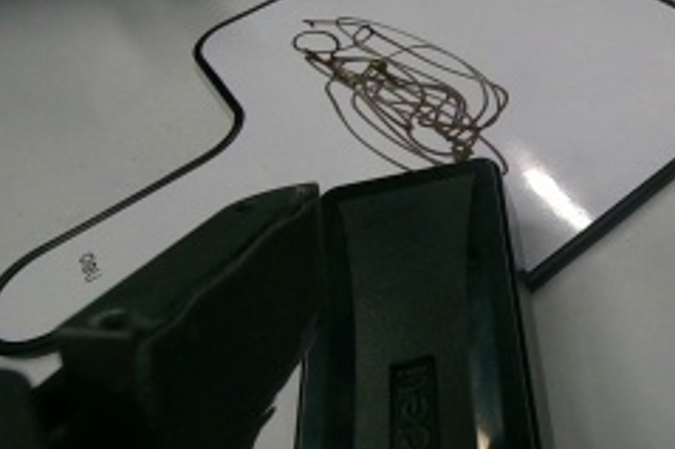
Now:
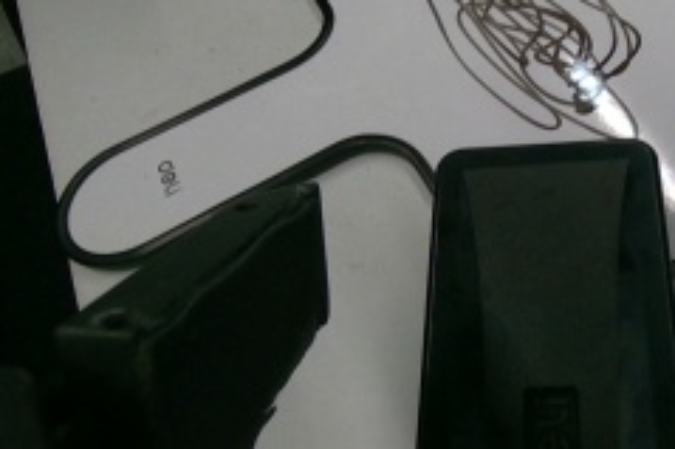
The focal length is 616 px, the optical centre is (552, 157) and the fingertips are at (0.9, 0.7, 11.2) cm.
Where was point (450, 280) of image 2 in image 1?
[327, 288]
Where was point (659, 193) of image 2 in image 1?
[502, 197]
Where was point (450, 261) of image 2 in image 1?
[327, 273]
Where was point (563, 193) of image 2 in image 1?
[421, 207]
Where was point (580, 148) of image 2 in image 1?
[433, 171]
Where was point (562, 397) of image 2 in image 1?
[421, 366]
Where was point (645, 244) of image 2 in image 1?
[489, 236]
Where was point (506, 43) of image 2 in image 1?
[394, 115]
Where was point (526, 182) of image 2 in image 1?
[390, 203]
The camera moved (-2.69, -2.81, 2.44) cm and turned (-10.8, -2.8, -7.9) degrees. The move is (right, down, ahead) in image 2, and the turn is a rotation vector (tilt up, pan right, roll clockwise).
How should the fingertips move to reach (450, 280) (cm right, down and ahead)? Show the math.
Match in image 1: (327, 288)
Lens distortion: small
With the camera's turn undone = (327, 288) rotated by (10.8, 2.8, 7.9) degrees = (357, 140)
Disparity in y = 140 − 280 = -140 px
Pixels from centre = 140 − 157 = -17 px
Depth = (focal length × move down − pixels from centre × move ahead) ÷ disparity = (616 × (-2.81) − (-17) × 2.44) ÷ (-140) = (-1730.96 − (-41.48)) ÷ (-140) = -1689.48 ÷ (-140) = 12.1 cm
Right of the camera = (x − centre x) × depth ÷ focal length = (450 − 552) × 12.1 ÷ 616 = -2.0 cm
Down from the camera = (y − centre y) × depth ÷ focal length = (280 − 157) × 12.1 ÷ 616 = 2.4 cm
From the fingertips = (right, down, depth) − fingertips = (-2.0, 2.4, 12.1) − (0.9, 0.7, 11.2) = (-2.9, 1.7, 0.9) cm
Is that point where the fingertips would close? no
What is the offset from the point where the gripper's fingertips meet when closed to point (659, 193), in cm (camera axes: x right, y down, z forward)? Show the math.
Match in image 1: (502, 197)
Lens distortion: small
With the camera's turn undone = (502, 197) rotated by (10.8, 2.8, 7.9) degrees = (535, 76)
Disparity in x = 535 − 659 = -124 px
Pixels from centre = 535 − 552 = -17 px
Depth = (focal length × move right − pixels from centre × move ahead) ÷ disparity = (616 × (-2.69) − (-17) × 2.44) ÷ (-124) = (-1657.04 − (-41.48)) ÷ (-124) = -1615.56 ÷ (-124) = 13.0 cm
Right of the camera = (x − centre x) × depth ÷ focal length = (659 − 552) × 13.0 ÷ 616 = 2.3 cm
Down from the camera = (y − centre y) × depth ÷ focal length = (193 − 157) × 13.0 ÷ 616 = 0.8 cm
From the fingertips = (right, down, depth) − fingertips = (2.3, 0.8, 13.0) − (0.9, 0.7, 11.2) = (1.4, 0.1, 1.8) cm
Is that point where the fingertips would close? no
